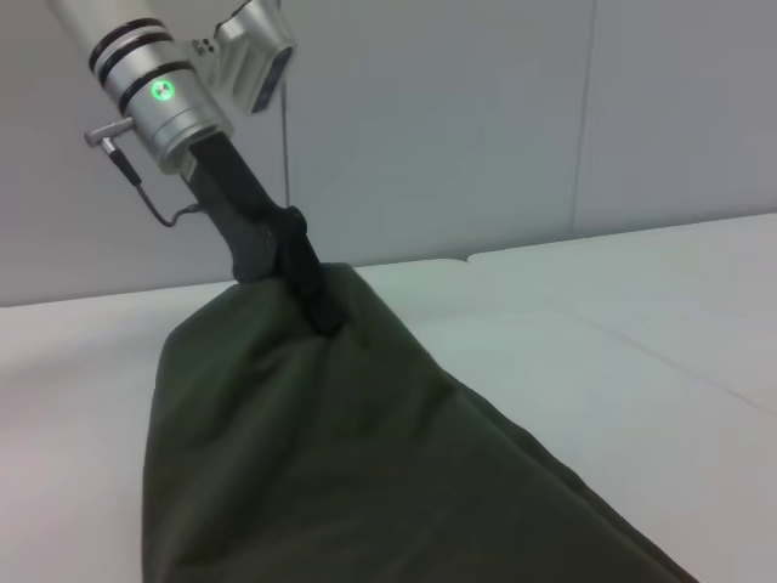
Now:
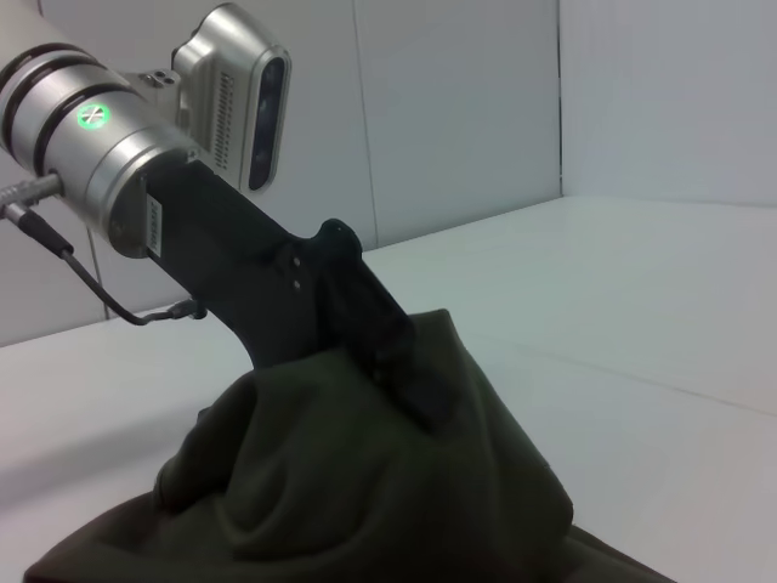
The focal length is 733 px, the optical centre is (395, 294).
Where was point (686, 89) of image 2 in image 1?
out of view
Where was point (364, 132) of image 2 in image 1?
[580, 112]
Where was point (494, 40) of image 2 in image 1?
[749, 23]
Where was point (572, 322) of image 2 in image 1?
out of view
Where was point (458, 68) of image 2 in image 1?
[700, 51]
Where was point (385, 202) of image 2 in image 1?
[588, 190]
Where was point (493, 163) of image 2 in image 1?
[720, 161]
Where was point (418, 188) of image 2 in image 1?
[628, 180]
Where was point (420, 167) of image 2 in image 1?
[635, 156]
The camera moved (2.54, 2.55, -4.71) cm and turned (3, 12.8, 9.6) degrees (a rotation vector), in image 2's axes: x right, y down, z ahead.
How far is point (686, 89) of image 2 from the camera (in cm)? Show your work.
In image 1: out of view, so can't triangulate
Depth by eye ≈ 105.5 cm
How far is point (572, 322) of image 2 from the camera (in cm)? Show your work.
In image 1: out of view, so can't triangulate
Depth by eye ≈ 67.0 cm
